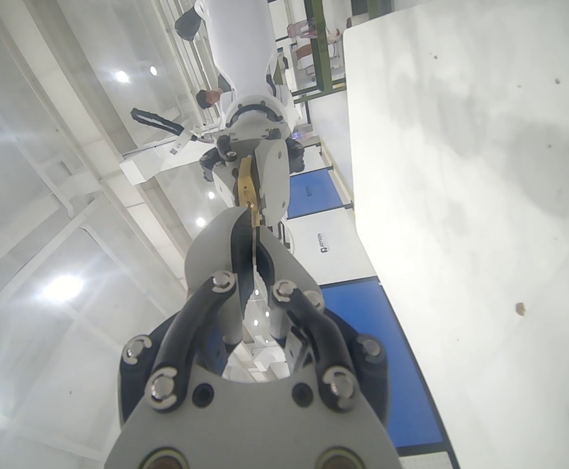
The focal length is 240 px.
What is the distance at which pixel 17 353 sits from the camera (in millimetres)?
2128

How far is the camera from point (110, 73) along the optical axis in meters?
3.515

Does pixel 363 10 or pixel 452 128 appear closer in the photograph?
pixel 452 128

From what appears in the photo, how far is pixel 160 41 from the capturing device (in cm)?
418.0

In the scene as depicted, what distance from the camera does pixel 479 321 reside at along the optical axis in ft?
0.913

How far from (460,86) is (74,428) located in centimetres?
445.9

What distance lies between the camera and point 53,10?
2.607 metres

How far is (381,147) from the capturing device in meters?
0.469

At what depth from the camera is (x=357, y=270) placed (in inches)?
110.17

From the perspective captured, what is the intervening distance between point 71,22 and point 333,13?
152.60 inches

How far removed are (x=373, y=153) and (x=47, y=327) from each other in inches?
150.35

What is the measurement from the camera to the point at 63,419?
2.426 metres

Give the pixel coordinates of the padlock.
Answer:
(245, 188)

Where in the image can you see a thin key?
(256,218)

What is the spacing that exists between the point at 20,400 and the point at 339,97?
17.282 ft

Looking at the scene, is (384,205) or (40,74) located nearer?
(384,205)

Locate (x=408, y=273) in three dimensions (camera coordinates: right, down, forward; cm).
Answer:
(23.7, 7.4, 46.8)

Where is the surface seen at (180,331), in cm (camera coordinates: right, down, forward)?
(-3.3, 3.1, 7.2)

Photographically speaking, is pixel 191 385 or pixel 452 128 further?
pixel 452 128
